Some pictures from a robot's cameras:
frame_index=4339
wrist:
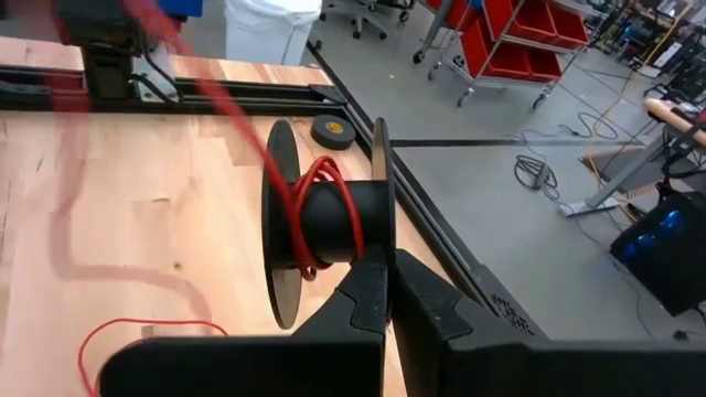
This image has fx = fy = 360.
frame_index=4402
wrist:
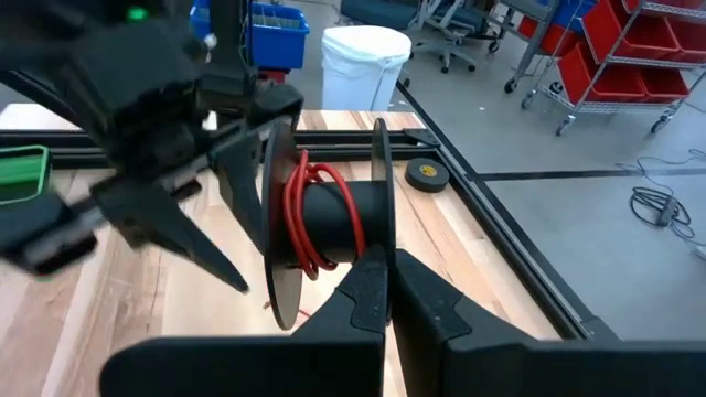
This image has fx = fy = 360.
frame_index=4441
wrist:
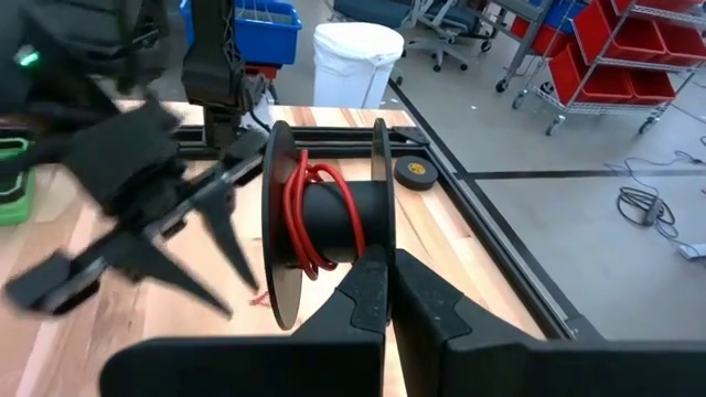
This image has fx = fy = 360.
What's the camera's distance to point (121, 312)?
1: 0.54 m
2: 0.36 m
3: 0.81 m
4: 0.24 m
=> 2
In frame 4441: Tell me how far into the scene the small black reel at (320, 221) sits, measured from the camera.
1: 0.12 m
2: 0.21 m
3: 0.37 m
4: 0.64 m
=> 1
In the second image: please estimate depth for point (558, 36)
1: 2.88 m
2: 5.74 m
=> 1
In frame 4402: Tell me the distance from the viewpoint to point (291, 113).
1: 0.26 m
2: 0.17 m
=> 1
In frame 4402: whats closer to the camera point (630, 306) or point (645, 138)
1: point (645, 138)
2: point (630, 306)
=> 2
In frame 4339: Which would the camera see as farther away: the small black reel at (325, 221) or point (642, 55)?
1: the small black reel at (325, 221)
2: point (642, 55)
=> 2
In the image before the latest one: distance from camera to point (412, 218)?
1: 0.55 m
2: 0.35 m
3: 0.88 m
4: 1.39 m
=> 1
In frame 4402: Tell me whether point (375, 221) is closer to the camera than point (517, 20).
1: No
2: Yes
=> 2
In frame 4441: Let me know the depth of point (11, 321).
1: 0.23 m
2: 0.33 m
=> 2
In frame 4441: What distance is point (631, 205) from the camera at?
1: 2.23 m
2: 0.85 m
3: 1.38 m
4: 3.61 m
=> 1
